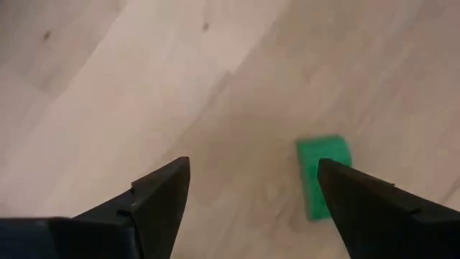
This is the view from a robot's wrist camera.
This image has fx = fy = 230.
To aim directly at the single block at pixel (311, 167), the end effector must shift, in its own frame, down.
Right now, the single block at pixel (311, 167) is 7.0 centimeters from the gripper tips.
